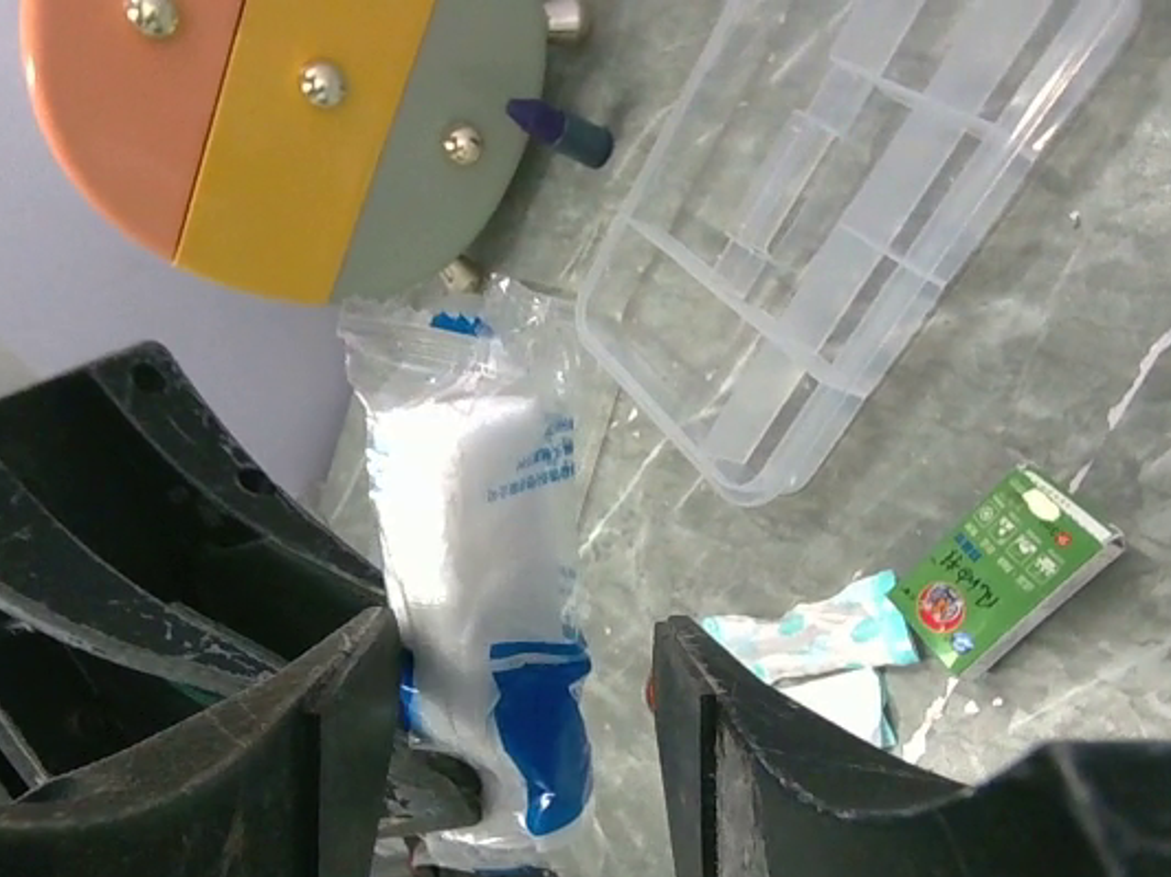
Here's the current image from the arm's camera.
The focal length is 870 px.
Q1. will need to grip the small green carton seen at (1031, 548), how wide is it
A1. Probably around 34 millimetres.

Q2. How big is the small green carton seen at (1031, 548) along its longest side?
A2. 58 millimetres, roughly.

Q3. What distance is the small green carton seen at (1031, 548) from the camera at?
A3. Estimated at 239 millimetres.

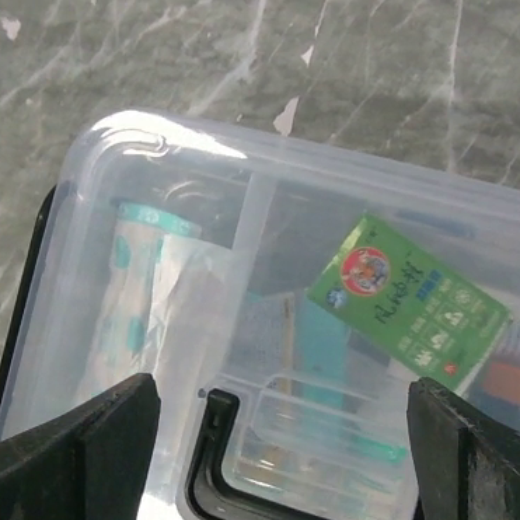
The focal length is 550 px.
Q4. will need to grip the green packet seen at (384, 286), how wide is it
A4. Probably around 32 millimetres.

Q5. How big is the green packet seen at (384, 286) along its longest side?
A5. 56 millimetres, roughly.

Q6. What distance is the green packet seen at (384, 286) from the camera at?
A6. Estimated at 172 millimetres.

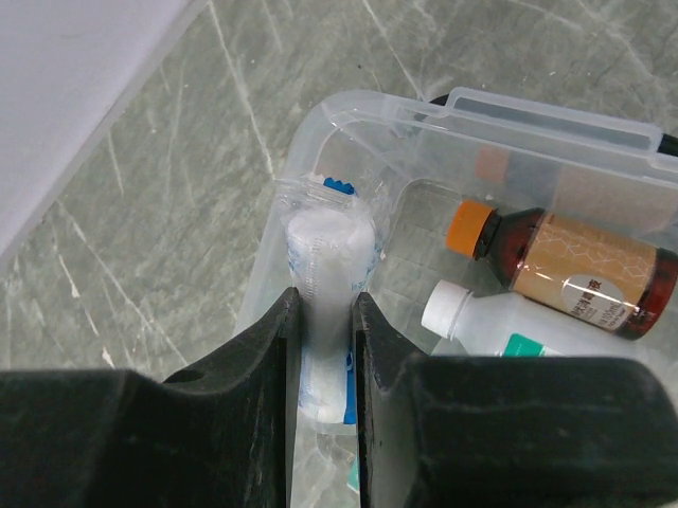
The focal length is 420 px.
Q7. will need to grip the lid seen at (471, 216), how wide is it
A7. Probably around 16 millimetres.

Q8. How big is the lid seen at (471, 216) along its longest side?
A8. 28 millimetres, roughly.

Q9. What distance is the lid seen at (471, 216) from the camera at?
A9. Estimated at 219 millimetres.

